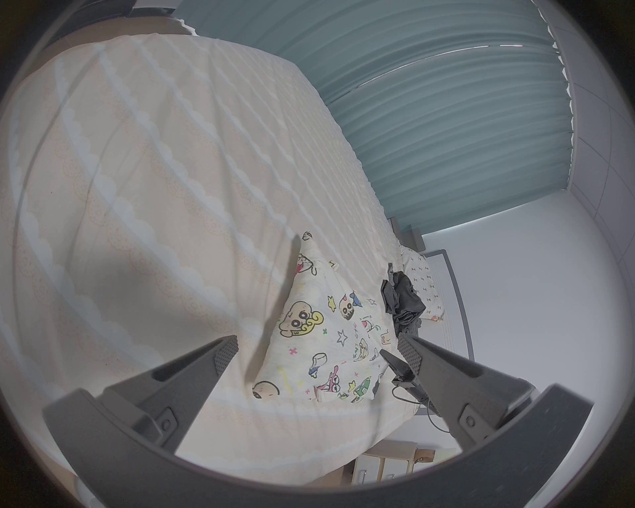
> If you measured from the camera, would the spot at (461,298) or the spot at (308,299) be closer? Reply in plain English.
That would be the spot at (308,299).
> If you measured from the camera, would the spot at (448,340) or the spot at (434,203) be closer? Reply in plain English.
That would be the spot at (448,340).
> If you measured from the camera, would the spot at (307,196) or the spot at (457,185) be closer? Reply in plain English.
That would be the spot at (307,196).
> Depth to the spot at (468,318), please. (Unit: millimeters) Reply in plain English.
Around 1056 mm.
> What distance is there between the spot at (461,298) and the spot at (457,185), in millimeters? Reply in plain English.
They're about 1047 mm apart.
